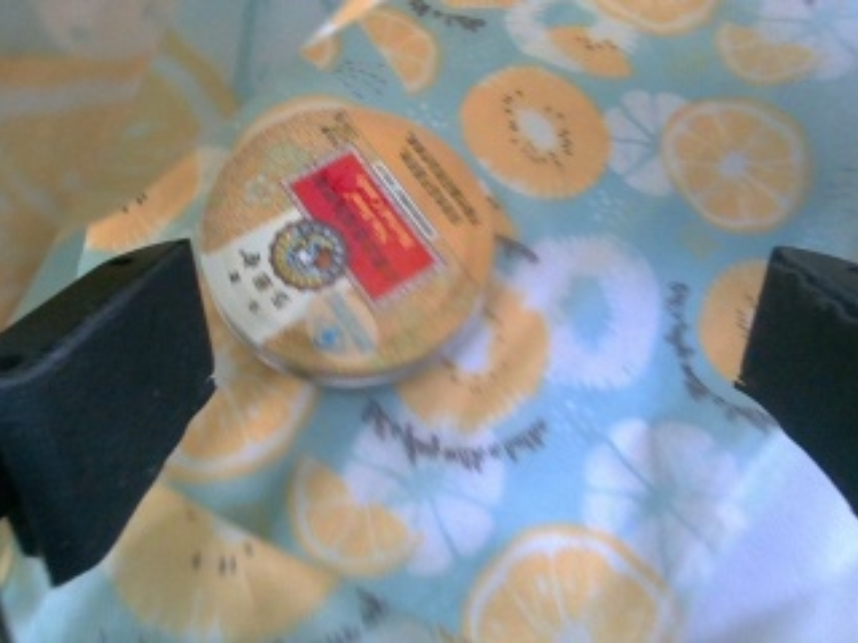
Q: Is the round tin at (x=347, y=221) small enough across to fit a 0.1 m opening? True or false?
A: True.
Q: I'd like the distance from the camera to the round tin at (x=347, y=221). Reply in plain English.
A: In camera coordinates, the round tin at (x=347, y=221) has a depth of 14.0 cm.
